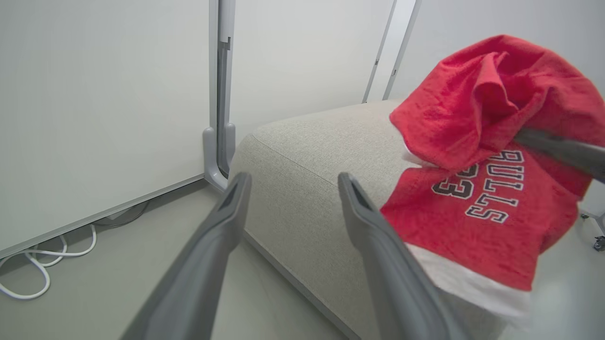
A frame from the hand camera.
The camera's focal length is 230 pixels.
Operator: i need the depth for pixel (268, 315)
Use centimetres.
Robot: 50.2 centimetres.
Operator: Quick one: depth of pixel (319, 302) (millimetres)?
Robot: 454 millimetres.
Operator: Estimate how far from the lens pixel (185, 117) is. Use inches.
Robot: 25.3 inches.
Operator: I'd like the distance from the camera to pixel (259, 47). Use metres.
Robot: 0.728 metres.
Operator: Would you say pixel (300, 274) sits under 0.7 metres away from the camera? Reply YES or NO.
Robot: YES.
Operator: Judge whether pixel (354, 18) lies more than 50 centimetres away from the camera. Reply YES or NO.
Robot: YES.
